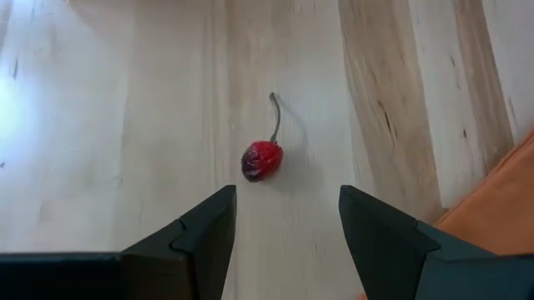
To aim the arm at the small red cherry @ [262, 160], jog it 1.3 cm to the left and 0.6 cm up.
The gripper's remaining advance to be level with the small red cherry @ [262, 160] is 2.8 cm.
